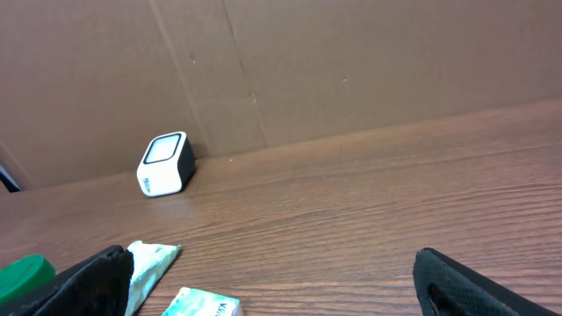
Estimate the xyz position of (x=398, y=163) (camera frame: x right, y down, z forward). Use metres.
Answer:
(0.195, 0.011, 0.462)

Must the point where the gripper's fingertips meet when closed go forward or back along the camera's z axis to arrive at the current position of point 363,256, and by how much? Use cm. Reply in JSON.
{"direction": "forward", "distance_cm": 22.0}

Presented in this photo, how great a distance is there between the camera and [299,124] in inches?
24.61

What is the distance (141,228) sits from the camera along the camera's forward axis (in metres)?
0.49

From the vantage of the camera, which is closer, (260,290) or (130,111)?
(260,290)

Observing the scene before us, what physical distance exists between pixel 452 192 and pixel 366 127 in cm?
26.3

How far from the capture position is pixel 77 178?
32.00 inches

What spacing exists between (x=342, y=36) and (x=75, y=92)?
0.63 metres

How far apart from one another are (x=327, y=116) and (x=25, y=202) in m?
0.81

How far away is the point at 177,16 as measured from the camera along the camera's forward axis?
0.56 m

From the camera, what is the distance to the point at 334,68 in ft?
1.83

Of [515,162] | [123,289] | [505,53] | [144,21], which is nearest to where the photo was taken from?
[123,289]

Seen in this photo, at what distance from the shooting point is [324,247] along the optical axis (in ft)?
1.12

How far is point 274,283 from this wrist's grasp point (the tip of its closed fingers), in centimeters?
24.2

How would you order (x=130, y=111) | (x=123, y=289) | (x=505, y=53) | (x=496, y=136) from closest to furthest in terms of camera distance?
(x=123, y=289), (x=496, y=136), (x=505, y=53), (x=130, y=111)

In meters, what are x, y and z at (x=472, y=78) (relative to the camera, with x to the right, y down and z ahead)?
(0.363, -0.146, 0.528)

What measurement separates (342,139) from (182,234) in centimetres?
35.9

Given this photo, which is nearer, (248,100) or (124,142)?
(248,100)

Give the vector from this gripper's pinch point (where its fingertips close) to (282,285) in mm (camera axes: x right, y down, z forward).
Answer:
(4, 106, 215)

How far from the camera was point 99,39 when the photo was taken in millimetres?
608

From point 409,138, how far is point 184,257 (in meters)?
0.43

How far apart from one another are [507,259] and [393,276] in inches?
4.19

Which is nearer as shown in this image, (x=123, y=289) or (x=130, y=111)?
(x=123, y=289)

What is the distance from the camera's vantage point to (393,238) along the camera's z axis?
327mm

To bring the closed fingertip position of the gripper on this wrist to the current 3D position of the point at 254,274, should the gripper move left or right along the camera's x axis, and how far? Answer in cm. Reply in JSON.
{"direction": "left", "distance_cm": 2.8}

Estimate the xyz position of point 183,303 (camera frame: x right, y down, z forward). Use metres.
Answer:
(-0.095, 0.147, 0.284)

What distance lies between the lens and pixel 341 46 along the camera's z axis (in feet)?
1.77
